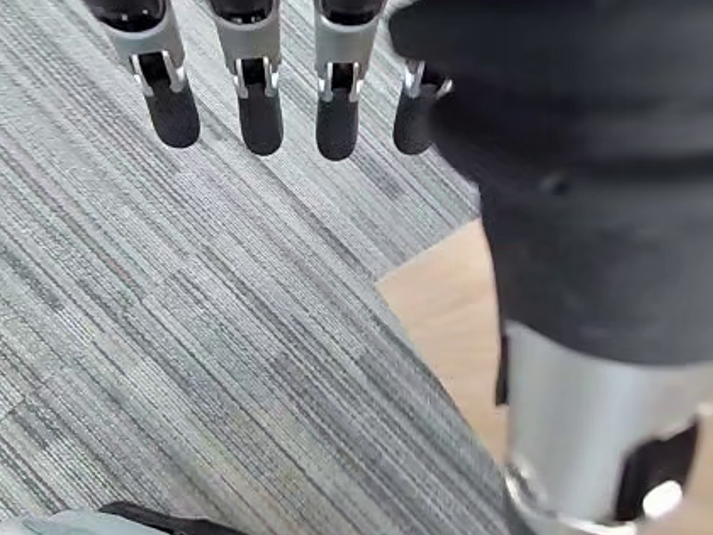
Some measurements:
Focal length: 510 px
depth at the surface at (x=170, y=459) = 0.538 m
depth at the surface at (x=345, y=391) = 0.625 m
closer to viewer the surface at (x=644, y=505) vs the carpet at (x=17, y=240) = the surface at (x=644, y=505)
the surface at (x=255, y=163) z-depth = 0.662 m
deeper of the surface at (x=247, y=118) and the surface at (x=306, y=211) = the surface at (x=306, y=211)
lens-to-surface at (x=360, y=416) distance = 0.625 m
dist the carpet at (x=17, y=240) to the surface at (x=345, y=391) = 0.405 m
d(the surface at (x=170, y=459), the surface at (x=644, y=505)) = 0.553 m
